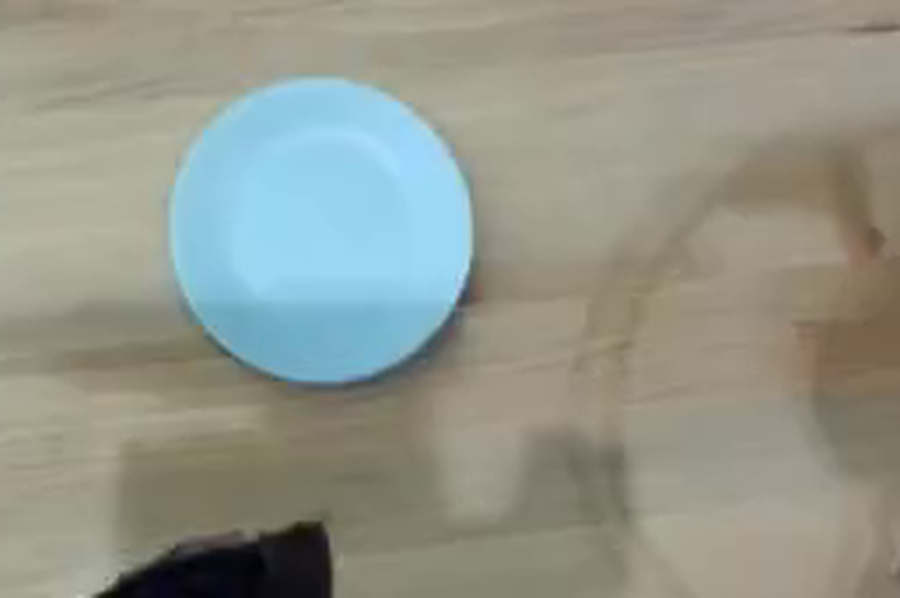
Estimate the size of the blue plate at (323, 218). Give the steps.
True size ≈ 11.3 cm
Opposite edges: (322, 82), (322, 382)
Size in pixels = 382 - 82 = 300 px
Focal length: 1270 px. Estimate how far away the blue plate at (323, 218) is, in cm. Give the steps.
Depth = focal length × true size / size in pixels = 1270 × 11.3 / 300 = 47.8 cm
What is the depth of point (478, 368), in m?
0.498
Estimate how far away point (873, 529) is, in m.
0.516
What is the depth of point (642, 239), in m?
0.503
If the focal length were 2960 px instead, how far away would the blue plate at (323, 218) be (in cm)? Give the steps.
Depth = focal length × true size / size in pixels = 2960 × 11.3 / 300 = 111.5 cm
